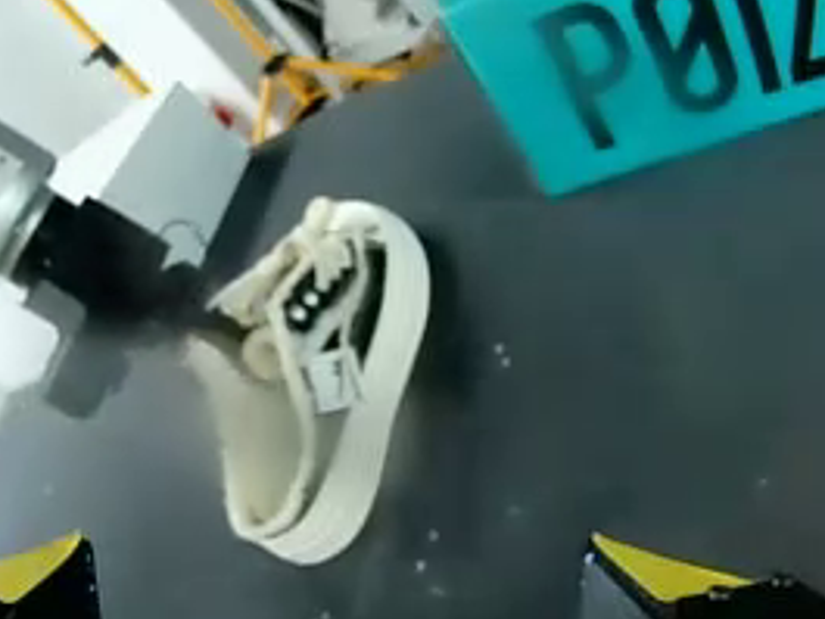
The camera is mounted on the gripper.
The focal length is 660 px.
Query: Test: the shoe seen at (328,312) width greater than 20 cm?
Result: No.
Query: what is distance of the shoe seen at (328,312) to the camera
Result: 38.9 cm.
